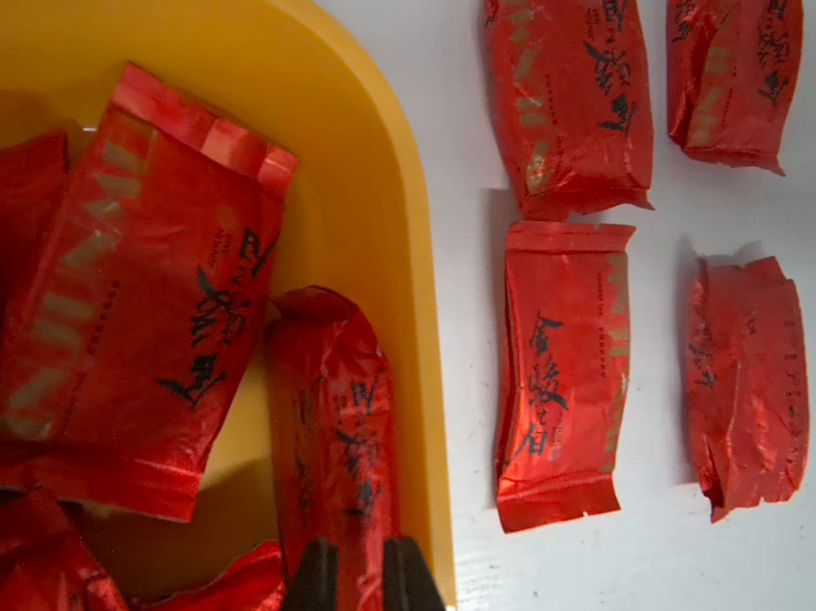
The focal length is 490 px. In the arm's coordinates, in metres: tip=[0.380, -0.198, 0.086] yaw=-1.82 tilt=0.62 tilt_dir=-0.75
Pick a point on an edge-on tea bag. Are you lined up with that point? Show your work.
Edge-on tea bag: at (336, 410)
Going straight down, the gripper lands at: (348, 534)
Offset right in the image ~ -0.002 m
Offset up in the image ~ 0.024 m
Image right, in the arm's axes = (cos(yaw), sin(yaw)) = (cos(-1.82), sin(-1.82)) = (-0.247, -0.969)
Image up, in the arm's axes = (-sin(yaw), cos(yaw)) = (0.969, -0.247)
Move = offset right * image right + offset up * image up = -0.002 * (-0.247, -0.969) + 0.024 * (0.969, -0.247) = (0.024, -0.004) m
Goal = tip + move = (0.380, -0.198) + (0.024, -0.004) = (0.404, -0.202) m
Distance to move = sqrt(0.024**2 + (-0.004)**2) = 0.024 m
Lined up (within 0.02 m)? 0.024 >= 0.02, so no
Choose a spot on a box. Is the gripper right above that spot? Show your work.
Box: at (314, 47)
Going straight down, the gripper lands at: (348, 534)
Offset right in the image ~ -0.008 m
Offset up in the image ~ 0.098 m
Image right, in the arm's axes = (cos(yaw), sin(yaw)) = (cos(-1.82), sin(-1.82)) = (-0.247, -0.969)
Image up, in the arm's axes = (-sin(yaw), cos(yaw)) = (0.969, -0.247)
Move = offset right * image right + offset up * image up = -0.008 * (-0.247, -0.969) + 0.098 * (0.969, -0.247) = (0.097, -0.016) m
Goal = tip + move = (0.380, -0.198) + (0.097, -0.016) = (0.477, -0.214) m
Distance to move = sqrt(0.097**2 + (-0.016)**2) = 0.098 m
Lined up (within 0.02 m)? 0.098 >= 0.02, so no
